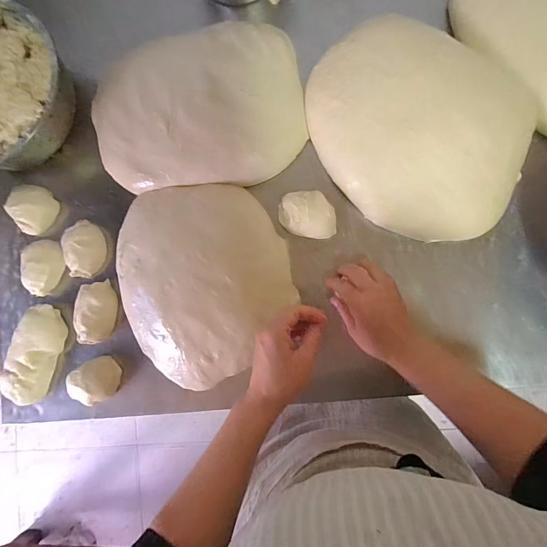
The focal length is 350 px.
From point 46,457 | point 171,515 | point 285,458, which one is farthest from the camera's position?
point 46,457

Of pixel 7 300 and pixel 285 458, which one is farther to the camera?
pixel 7 300

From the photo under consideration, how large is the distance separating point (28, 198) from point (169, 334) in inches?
12.58

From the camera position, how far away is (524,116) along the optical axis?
0.45 metres

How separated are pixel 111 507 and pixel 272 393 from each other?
1489 millimetres

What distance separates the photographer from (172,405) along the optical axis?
1.694 feet

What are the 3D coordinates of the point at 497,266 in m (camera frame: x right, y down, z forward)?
(0.312, -0.009, 0.484)

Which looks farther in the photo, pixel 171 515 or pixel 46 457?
pixel 46 457

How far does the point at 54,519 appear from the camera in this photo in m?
1.40

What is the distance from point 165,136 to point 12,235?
318 millimetres

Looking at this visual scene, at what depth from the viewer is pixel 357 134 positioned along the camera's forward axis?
471 millimetres

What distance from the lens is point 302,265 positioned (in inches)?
20.33

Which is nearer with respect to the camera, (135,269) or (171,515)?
(171,515)

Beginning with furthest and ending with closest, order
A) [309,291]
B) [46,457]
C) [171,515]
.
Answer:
[46,457] > [309,291] > [171,515]

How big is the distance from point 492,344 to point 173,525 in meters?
0.44

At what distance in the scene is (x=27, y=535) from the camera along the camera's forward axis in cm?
134.4

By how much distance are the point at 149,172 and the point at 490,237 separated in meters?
0.49

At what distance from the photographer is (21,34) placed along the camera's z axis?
486 mm

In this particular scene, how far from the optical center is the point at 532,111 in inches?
17.88

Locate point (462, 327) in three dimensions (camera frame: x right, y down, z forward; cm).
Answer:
(25.5, 7.3, 47.1)

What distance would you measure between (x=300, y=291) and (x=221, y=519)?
296 millimetres

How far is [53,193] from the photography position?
557 mm

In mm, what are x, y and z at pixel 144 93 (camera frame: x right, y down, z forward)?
(-183, -255, 488)
